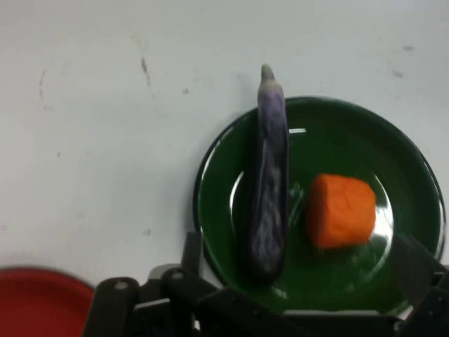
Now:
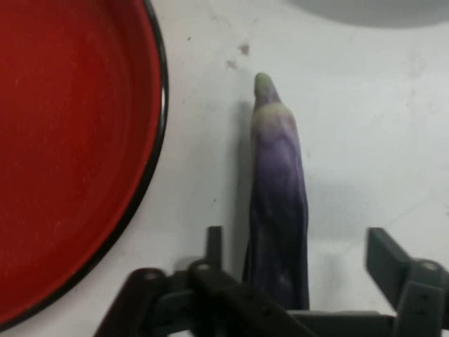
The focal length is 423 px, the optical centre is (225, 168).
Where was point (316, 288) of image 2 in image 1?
out of view
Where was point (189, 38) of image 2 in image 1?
out of view
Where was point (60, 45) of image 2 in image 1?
out of view
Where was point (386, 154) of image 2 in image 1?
out of view
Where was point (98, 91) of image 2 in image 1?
out of view
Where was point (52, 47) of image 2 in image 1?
out of view
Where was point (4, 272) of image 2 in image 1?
out of view
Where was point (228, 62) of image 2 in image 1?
out of view
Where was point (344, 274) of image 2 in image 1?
out of view
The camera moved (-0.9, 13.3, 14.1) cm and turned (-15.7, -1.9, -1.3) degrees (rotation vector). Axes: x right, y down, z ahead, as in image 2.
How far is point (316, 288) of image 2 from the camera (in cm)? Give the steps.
Match in image 1: out of view, so can't triangulate
Estimated depth ≈ 22.5 cm
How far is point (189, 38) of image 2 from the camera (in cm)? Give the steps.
Match in image 1: out of view, so can't triangulate
Estimated depth ≈ 24.9 cm
